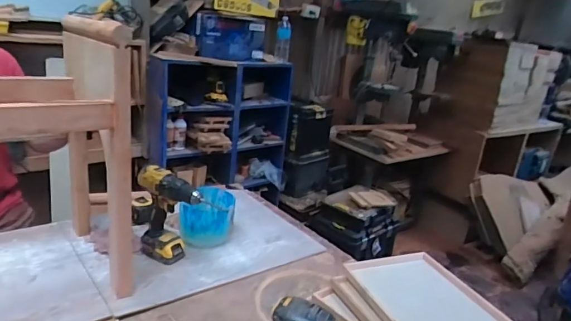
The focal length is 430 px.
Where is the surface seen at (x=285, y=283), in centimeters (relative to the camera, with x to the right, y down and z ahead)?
(-0.1, 30.1, 105.1)

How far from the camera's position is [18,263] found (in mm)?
1016

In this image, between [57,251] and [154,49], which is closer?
[57,251]

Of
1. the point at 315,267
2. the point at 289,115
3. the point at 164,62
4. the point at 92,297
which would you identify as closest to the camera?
the point at 92,297

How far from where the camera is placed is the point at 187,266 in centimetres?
107.5

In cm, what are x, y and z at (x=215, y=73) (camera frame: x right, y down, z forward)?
(-37.4, -46.3, 230.7)

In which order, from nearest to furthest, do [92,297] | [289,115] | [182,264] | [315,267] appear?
1. [92,297]
2. [182,264]
3. [315,267]
4. [289,115]

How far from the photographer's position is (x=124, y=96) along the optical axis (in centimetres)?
80.7

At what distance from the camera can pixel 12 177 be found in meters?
1.296

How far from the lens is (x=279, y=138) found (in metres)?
2.746

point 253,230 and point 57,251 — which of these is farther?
point 253,230

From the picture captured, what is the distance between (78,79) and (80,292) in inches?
18.74

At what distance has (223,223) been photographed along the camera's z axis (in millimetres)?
1170

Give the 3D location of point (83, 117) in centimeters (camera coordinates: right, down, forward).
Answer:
(-36.6, -7.8, 78.3)

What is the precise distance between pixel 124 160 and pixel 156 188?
0.200m

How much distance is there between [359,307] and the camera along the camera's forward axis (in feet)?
2.971

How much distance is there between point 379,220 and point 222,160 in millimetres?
1030

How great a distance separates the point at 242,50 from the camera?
91.49 inches

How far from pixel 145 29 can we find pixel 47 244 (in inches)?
50.45

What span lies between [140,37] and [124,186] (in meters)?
1.439

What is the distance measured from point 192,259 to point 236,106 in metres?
1.384

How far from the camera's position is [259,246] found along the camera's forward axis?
1.219 meters

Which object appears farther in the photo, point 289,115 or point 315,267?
point 289,115
